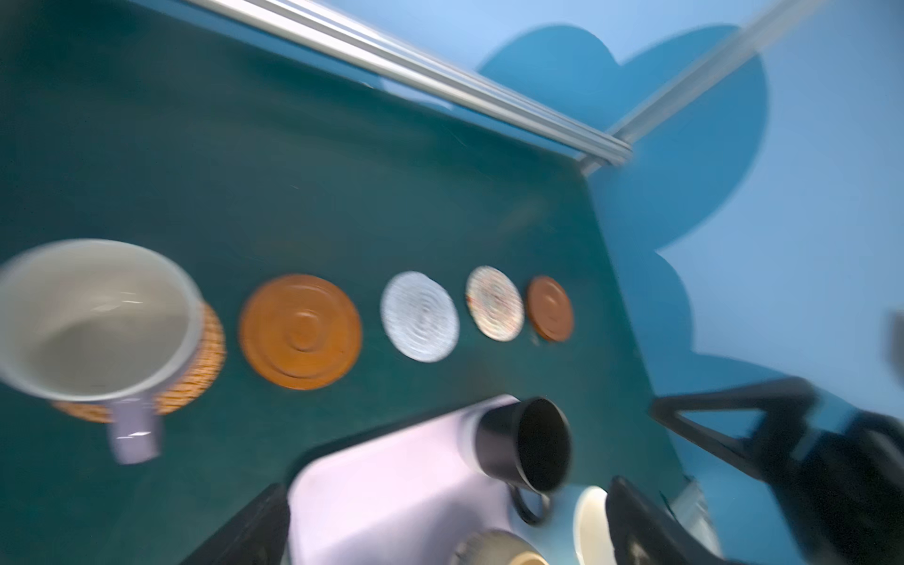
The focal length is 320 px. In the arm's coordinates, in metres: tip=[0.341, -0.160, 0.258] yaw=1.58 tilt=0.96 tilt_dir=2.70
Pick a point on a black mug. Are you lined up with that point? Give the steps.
Black mug: at (541, 448)
Spot straight below the gripper: (296, 460)
Error right in the picture ≈ 0.246 m
Error up in the picture ≈ 0.007 m
Picture right, in the arm's axes = (cos(yaw), sin(yaw)) = (cos(1.58), sin(1.58)) = (-0.009, 1.000)
Picture up, in the arm's axes = (-sin(yaw), cos(yaw)) = (-1.000, -0.009)
Move = error right · picture right + error up · picture up = 0.246 · (-0.009, 1.000) + 0.007 · (-1.000, -0.009) = (-0.009, 0.246) m
New position = tip + move = (0.341, -0.160) + (-0.009, 0.246) = (0.332, 0.086) m
Distance to move = √((-0.009)² + 0.246²) = 0.246 m
Lined up (within 0.02 m)? 0.246 ≥ 0.02, so no
